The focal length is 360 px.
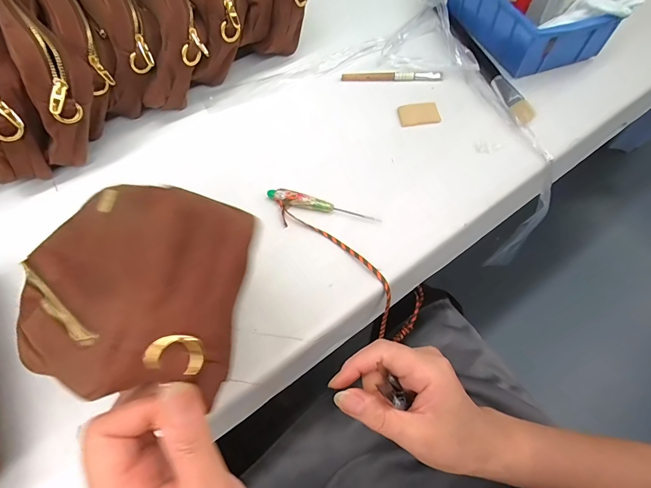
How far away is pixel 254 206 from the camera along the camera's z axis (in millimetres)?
369

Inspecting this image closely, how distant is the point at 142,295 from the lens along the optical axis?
0.167 m

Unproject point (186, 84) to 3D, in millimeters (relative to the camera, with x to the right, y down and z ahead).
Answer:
(-160, -183, 408)

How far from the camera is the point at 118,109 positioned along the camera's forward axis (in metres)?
0.415

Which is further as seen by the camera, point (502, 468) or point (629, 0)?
point (629, 0)

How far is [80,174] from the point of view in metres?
0.392

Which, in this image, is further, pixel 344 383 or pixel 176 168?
pixel 176 168

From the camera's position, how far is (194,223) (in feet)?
0.572

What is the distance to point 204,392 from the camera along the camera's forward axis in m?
0.179

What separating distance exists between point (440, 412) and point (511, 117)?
347mm

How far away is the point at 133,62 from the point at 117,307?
12.63 inches

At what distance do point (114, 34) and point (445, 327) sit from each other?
54.0cm

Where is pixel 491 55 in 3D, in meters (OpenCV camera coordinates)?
(0.229, -0.260, 0.491)

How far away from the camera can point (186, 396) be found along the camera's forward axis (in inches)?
6.68

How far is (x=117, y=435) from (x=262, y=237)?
209mm

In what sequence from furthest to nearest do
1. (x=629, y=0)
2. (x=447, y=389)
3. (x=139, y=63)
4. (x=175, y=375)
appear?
(x=629, y=0)
(x=139, y=63)
(x=447, y=389)
(x=175, y=375)

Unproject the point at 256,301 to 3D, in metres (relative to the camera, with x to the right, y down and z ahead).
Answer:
(-0.062, 0.052, 0.318)

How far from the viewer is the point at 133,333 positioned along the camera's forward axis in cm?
16.6

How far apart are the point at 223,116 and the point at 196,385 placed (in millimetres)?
360

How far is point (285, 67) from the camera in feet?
1.604

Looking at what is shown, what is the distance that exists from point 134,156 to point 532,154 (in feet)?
1.457

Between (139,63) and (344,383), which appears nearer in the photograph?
(344,383)

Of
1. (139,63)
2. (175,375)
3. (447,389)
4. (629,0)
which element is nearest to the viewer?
(175,375)
